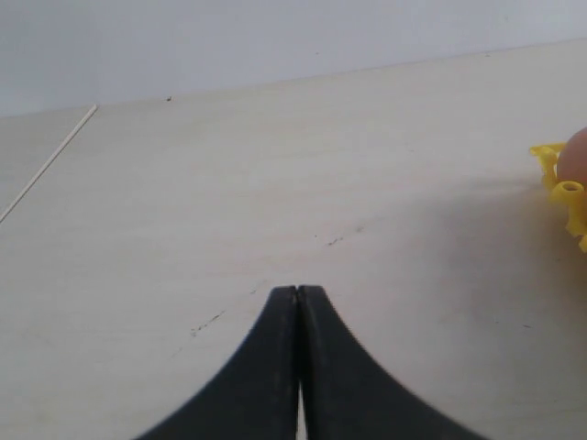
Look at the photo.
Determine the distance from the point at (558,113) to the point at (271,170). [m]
0.306m.

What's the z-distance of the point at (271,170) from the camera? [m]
0.470m.

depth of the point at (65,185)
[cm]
50.7cm.

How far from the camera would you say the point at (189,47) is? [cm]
62.6cm.

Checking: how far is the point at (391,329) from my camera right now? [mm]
292mm.

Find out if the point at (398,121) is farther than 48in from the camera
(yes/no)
No.

